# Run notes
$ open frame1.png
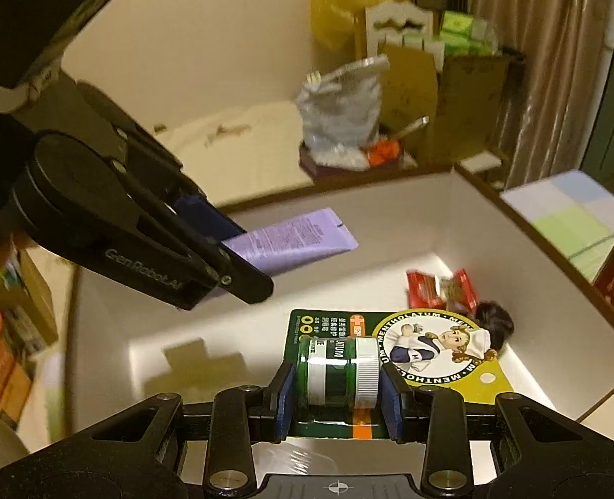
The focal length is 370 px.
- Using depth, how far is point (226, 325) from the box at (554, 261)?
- 28.0 cm.
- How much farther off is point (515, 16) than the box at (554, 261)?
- 105.2 cm.
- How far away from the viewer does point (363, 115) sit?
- 106.2 cm.
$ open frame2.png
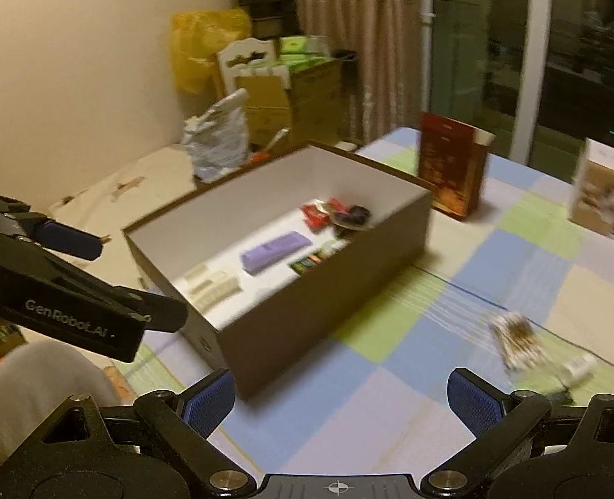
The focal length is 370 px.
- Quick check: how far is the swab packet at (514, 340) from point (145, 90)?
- 177.6 cm.
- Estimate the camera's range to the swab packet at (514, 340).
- 38.5 cm.
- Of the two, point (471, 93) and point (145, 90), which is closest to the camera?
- Point (145, 90).
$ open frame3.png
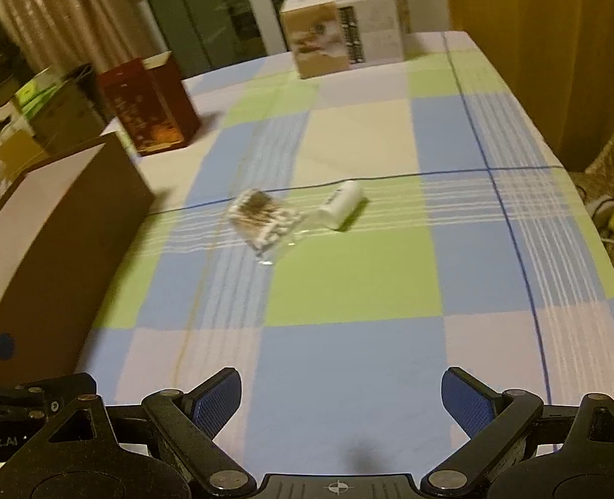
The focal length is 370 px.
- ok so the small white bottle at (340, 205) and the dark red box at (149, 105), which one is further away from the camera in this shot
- The dark red box.
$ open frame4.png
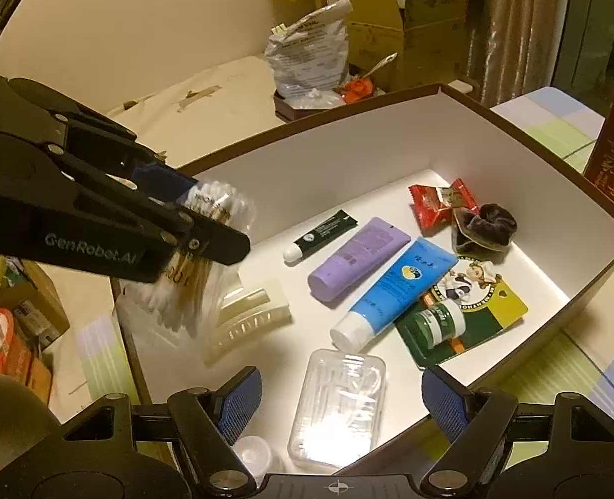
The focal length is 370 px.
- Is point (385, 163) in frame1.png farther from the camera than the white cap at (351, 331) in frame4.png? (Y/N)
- Y.
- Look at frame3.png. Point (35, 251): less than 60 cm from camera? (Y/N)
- Y.
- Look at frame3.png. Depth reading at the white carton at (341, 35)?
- 54.6 cm.
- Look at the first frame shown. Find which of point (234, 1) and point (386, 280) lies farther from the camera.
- Point (234, 1).
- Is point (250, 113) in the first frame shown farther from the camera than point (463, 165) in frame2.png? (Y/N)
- Y.
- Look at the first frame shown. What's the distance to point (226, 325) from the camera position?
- 33.0 cm.
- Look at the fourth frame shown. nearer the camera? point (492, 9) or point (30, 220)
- Point (30, 220).
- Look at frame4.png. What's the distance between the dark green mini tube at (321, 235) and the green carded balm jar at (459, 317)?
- 15.5 cm.
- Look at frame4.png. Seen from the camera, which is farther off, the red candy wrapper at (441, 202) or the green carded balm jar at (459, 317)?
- The red candy wrapper.
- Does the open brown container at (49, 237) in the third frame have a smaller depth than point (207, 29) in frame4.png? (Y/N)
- Y.
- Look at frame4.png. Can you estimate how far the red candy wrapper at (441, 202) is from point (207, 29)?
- 142.0 cm.
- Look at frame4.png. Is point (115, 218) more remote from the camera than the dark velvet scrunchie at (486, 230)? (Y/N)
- N.
